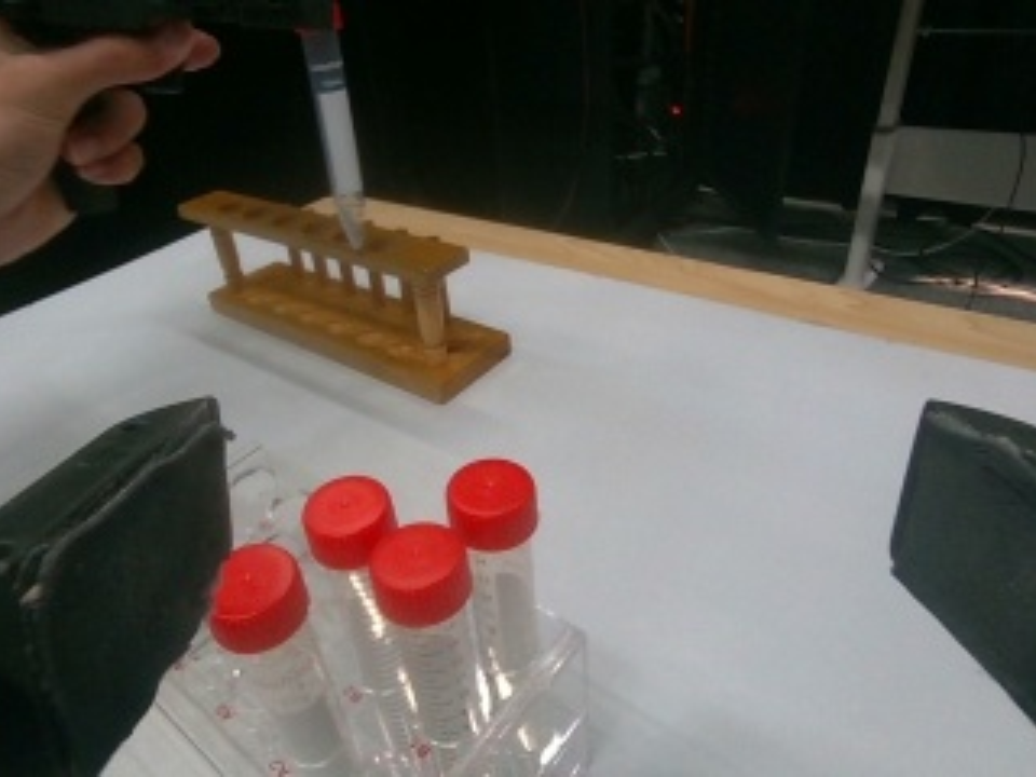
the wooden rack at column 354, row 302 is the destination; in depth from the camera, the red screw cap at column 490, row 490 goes farther
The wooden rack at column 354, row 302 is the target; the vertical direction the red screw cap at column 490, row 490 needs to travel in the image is up.
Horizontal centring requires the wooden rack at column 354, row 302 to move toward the right.
